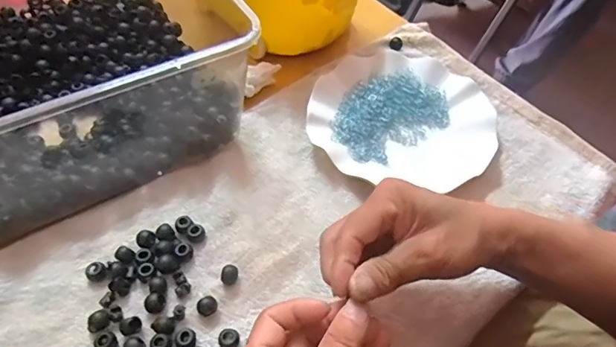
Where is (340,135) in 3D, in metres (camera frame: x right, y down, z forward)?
(0.031, -0.037, 0.460)

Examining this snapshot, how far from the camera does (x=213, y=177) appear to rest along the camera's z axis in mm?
444

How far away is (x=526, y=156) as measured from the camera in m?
0.47

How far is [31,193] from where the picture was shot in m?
0.37

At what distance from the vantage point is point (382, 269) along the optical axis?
0.30 metres

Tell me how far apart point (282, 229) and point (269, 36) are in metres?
0.22

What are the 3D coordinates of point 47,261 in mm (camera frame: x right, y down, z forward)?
(-213, 72, 387)

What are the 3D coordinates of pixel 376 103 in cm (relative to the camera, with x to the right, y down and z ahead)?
(6.9, -7.1, 48.4)

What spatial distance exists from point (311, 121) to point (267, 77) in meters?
0.09

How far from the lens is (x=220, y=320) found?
0.37 meters

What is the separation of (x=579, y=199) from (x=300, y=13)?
326 mm

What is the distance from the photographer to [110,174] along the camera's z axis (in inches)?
16.02

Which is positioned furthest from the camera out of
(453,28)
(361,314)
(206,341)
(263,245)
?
(453,28)

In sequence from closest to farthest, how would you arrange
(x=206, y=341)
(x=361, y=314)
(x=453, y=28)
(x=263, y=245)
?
1. (x=361, y=314)
2. (x=206, y=341)
3. (x=263, y=245)
4. (x=453, y=28)

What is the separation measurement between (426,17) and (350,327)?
1.45 meters

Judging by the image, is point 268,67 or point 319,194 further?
point 268,67

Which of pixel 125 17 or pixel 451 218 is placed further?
pixel 125 17

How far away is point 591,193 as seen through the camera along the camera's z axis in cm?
44.7

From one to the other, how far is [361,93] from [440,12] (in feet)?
3.90

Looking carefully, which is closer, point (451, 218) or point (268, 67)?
point (451, 218)

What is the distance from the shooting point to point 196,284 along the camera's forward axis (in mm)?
381

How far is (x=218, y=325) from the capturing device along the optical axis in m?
0.36

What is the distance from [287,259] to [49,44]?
1.130 feet
